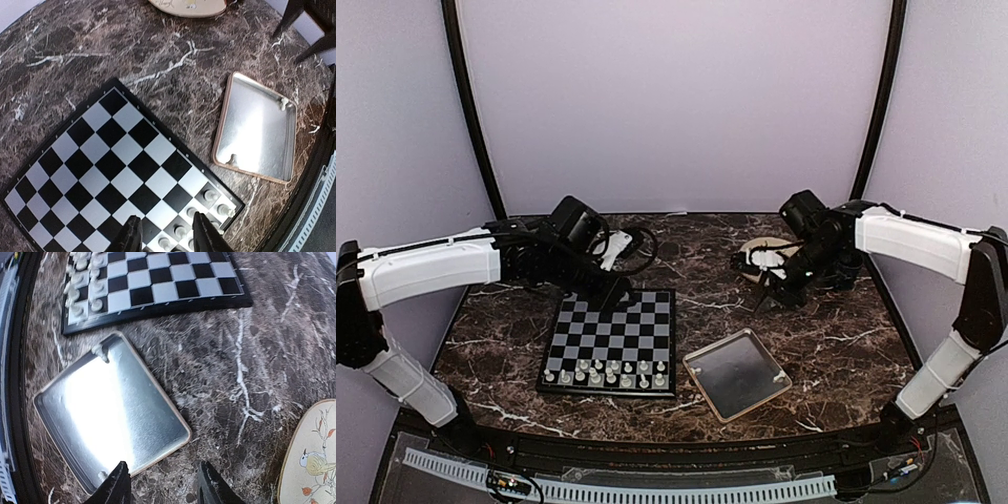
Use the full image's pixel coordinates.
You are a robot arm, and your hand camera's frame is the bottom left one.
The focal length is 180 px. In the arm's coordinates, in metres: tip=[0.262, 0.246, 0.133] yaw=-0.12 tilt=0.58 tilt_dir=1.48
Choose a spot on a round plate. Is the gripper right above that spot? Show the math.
Round plate: at (310, 457)
Spot straight below the gripper: (166, 434)
Gap right in the picture ≈ 0.216 m
Gap up in the picture ≈ -0.054 m
Picture right, in the arm's axes = (cos(yaw), sin(yaw)) = (cos(-0.12), sin(-0.12)) = (0.993, -0.120)
Picture up, in the arm's axes = (-sin(yaw), cos(yaw)) = (0.120, 0.993)
Move = gap right · picture right + gap up · picture up = 0.216 · (0.993, -0.120) + (-0.054) · (0.120, 0.993) = (0.208, -0.080) m
Target = tip + move = (0.262, 0.246) + (0.208, -0.080) = (0.470, 0.166) m
Distance to move = √(0.208² + (-0.080)²) = 0.223 m
Lined up (within 0.02 m)? 0.223 ≥ 0.02, so no
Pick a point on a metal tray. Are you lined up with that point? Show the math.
Metal tray: at (116, 415)
Spot straight below the gripper: (166, 434)
Gap right in the picture ≈ -0.064 m
Gap up in the picture ≈ 0.022 m
Picture right, in the arm's axes = (cos(yaw), sin(yaw)) = (cos(-0.12), sin(-0.12)) = (0.993, -0.120)
Picture up, in the arm's axes = (-sin(yaw), cos(yaw)) = (0.120, 0.993)
Move = gap right · picture right + gap up · picture up = -0.064 · (0.993, -0.120) + 0.022 · (0.120, 0.993) = (-0.061, 0.030) m
Target = tip + move = (0.262, 0.246) + (-0.061, 0.030) = (0.201, 0.276) m
Distance to move = √((-0.061)² + 0.030²) = 0.068 m
Lined up (within 0.02 m)? 0.068 ≥ 0.02, so no
